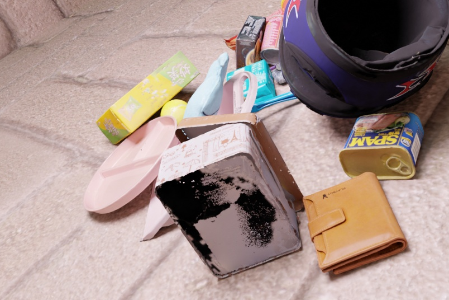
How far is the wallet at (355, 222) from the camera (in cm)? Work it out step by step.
Edges: (311, 241), (391, 208)
Physical size: about 10.9 cm
Size in pixels = sqrt((391 - 311)^2 + (241 - 208)^2) = 87 px
Focal length: about 510 px
Depth = focal length * physical size / size in pixels = 510 * 10.9 / 87 = 63.9 cm
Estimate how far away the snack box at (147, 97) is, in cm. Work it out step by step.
Edges: (103, 134), (191, 62)
Physical size: about 24.9 cm
Size in pixels = sqrt((191 - 103)^2 + (134 - 62)^2) = 114 px
Depth = focal length * physical size / size in pixels = 510 * 24.9 / 114 = 111.4 cm
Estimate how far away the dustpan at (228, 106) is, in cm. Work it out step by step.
Edges: (252, 74), (142, 241)
Physical size: about 33.5 cm
Size in pixels = sqrt((252 - 142)^2 + (241 - 74)^2) = 200 px
Depth = focal length * physical size / size in pixels = 510 * 33.5 / 200 = 85.4 cm
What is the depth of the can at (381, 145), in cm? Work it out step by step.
Edges: (340, 151), (419, 151)
Physical size: about 11.0 cm
Size in pixels = 419 - 340 = 79 px
Depth = focal length * physical size / size in pixels = 510 * 11.0 / 79 = 71.0 cm
